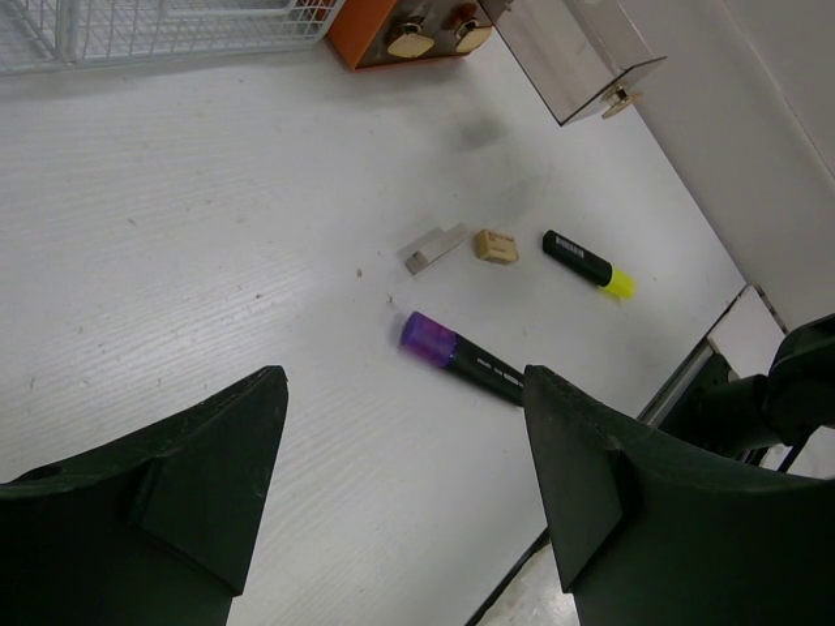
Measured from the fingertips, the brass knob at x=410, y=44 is 339mm away.
